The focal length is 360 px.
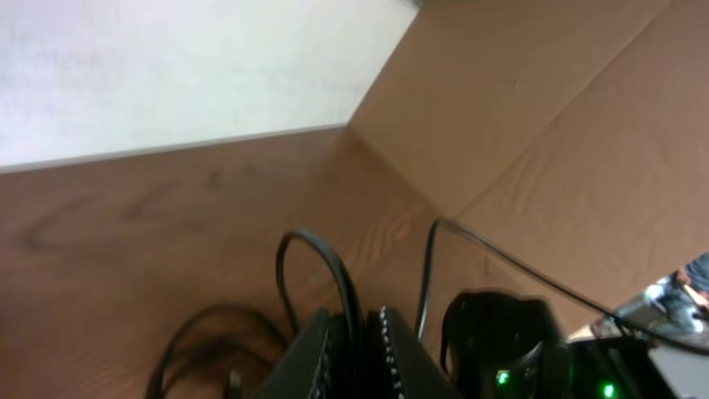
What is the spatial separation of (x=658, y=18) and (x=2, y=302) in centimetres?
104.9

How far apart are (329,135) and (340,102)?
0.089m

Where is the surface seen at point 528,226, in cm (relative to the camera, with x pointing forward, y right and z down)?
(88.3, 42.3, 6.5)

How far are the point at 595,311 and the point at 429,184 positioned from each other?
0.505 meters

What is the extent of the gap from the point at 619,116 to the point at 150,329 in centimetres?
90.2

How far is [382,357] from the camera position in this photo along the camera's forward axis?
75mm

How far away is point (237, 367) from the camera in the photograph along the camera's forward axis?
15.26 inches

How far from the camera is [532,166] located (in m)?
0.849

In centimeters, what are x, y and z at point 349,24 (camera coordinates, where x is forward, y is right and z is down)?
(70.6, -1.5, -34.4)

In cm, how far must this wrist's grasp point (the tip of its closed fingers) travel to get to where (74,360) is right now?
34.7

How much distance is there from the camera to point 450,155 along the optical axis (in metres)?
0.935

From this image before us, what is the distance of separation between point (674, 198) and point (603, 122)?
209mm

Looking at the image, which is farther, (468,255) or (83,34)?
(468,255)

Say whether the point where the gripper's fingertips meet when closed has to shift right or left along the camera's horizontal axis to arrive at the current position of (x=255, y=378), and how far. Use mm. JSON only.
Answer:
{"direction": "left", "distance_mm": 110}

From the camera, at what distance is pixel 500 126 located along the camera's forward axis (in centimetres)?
86.1

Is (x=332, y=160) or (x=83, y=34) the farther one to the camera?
(x=332, y=160)

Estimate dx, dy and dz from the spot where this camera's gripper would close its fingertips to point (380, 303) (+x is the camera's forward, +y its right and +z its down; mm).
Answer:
(495, 39, 135)

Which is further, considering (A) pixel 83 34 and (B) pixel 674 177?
(B) pixel 674 177

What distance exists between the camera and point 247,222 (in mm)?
552

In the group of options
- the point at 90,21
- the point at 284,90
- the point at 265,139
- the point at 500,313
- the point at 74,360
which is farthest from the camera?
the point at 265,139

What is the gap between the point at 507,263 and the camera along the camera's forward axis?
0.931 m

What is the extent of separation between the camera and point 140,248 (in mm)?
422

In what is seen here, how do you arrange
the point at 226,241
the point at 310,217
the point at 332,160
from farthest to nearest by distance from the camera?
the point at 332,160
the point at 310,217
the point at 226,241

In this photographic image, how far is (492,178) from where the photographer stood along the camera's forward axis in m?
0.899

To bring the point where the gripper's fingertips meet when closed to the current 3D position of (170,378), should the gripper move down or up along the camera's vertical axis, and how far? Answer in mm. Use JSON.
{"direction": "down", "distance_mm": 138}

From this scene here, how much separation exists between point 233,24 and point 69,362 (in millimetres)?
434

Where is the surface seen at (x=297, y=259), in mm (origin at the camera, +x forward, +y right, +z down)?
(555, -92, 92)
